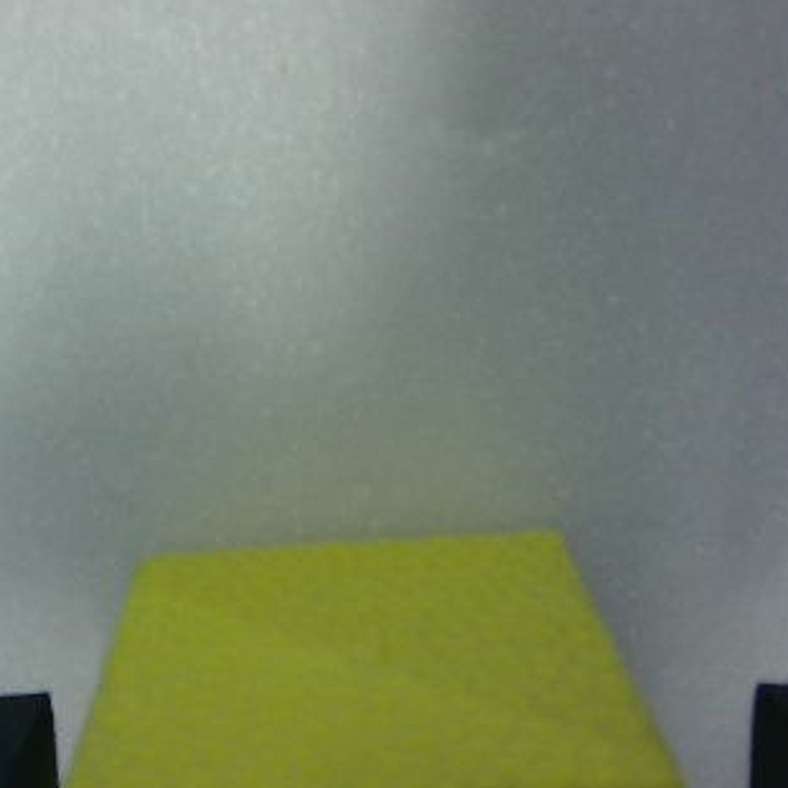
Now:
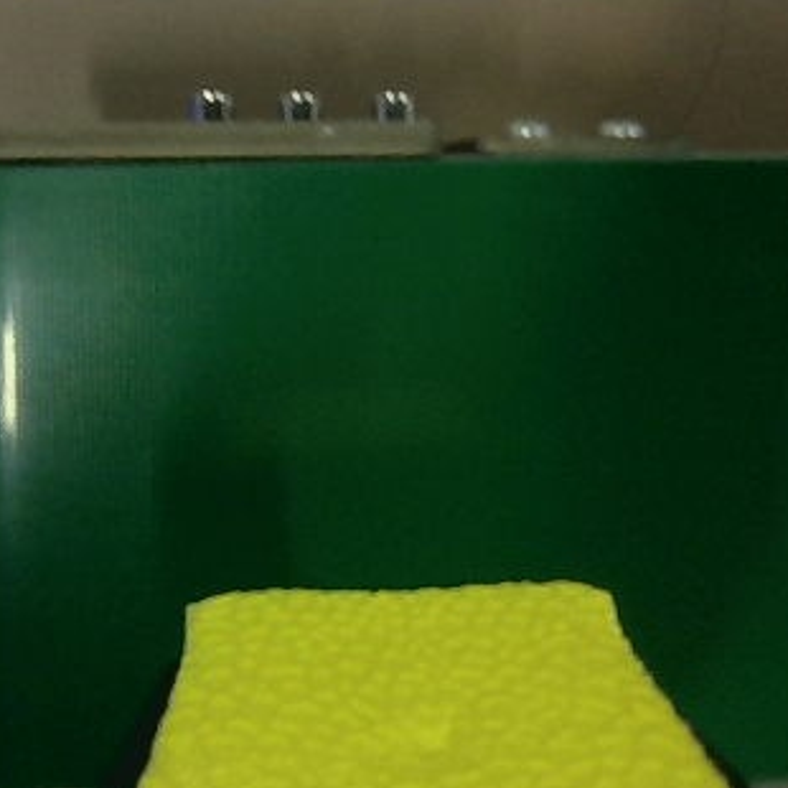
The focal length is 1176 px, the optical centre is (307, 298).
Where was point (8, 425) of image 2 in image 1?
out of view
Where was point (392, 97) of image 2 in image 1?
out of view
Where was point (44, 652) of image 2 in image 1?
out of view
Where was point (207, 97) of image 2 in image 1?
out of view
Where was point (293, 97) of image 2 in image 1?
out of view
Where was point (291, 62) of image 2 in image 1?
out of view
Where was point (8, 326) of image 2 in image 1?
out of view
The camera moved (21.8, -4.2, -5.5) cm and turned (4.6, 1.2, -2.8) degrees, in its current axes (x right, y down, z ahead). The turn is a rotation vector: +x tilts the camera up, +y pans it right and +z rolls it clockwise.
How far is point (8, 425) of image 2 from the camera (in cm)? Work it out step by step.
Same point in image 1: out of view, so can't triangulate
Depth by eye ≈ 18.2 cm
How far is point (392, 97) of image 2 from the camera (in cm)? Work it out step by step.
Same point in image 1: out of view, so can't triangulate
Depth by eye ≈ 24.3 cm
